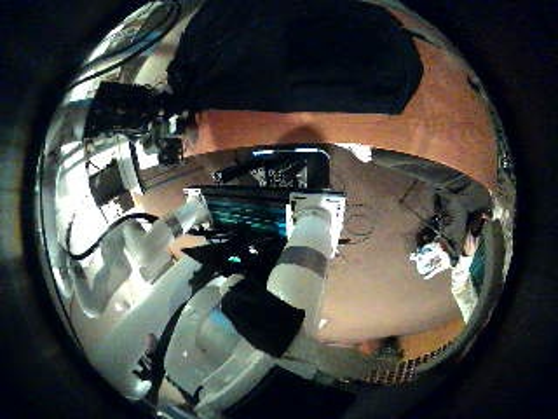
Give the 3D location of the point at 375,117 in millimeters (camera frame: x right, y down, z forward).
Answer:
(151, -132, 141)

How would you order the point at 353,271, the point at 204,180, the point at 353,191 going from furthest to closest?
the point at 204,180 > the point at 353,271 > the point at 353,191

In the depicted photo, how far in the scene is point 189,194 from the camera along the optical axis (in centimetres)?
49.5

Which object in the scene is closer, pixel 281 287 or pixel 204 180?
pixel 281 287

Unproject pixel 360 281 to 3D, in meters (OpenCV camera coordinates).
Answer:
(1.008, 0.897, 1.244)

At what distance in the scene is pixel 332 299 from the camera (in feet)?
5.220

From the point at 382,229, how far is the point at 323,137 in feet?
3.737

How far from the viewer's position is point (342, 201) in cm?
27.1

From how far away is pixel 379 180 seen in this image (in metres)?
0.774

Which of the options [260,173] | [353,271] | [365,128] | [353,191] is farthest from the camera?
[353,271]

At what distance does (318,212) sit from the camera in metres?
0.298

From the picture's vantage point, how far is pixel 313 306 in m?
0.135

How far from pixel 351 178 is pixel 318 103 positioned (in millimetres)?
855

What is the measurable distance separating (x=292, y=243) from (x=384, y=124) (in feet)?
0.822

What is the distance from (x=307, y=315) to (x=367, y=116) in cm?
28.1

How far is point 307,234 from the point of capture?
241 millimetres

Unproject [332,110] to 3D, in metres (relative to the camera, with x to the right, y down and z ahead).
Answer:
(0.088, -0.145, 0.163)

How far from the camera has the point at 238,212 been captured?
0.430m

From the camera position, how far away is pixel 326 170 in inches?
24.43

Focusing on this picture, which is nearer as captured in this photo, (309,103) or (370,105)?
(370,105)

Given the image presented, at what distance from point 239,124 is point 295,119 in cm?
11.5

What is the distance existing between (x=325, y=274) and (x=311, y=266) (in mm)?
34

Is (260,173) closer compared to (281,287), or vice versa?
(281,287)
